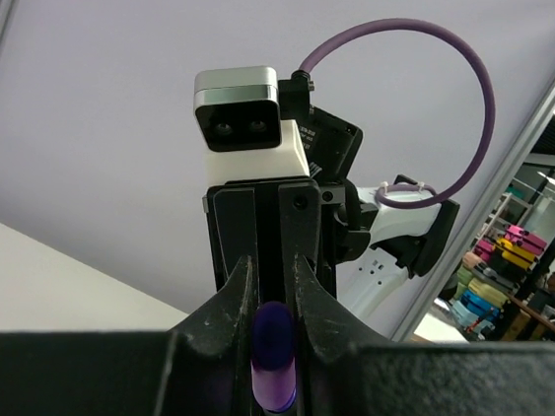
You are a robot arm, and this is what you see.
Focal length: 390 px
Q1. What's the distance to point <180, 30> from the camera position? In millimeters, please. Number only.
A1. 751

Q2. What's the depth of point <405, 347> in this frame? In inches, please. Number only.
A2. 1.3

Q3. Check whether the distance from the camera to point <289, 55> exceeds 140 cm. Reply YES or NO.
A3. NO

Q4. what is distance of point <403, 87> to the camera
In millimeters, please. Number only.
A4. 754

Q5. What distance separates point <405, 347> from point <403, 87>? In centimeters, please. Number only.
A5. 79.7

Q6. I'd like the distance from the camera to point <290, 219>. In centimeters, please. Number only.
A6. 19.4

